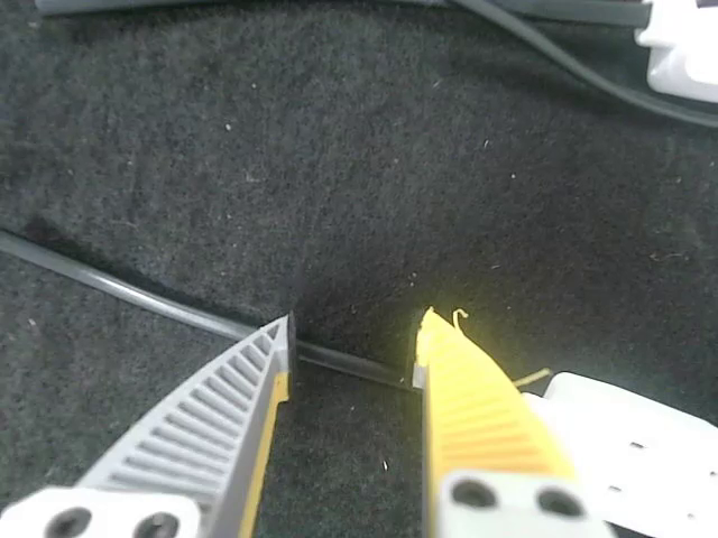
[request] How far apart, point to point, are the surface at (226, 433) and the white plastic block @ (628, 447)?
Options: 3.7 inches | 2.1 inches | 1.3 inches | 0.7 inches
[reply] 3.7 inches
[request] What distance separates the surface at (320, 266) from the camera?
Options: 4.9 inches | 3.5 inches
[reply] 4.9 inches
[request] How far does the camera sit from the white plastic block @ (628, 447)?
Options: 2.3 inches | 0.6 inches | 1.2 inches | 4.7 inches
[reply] 4.7 inches
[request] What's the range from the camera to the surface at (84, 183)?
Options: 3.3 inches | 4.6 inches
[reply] 4.6 inches
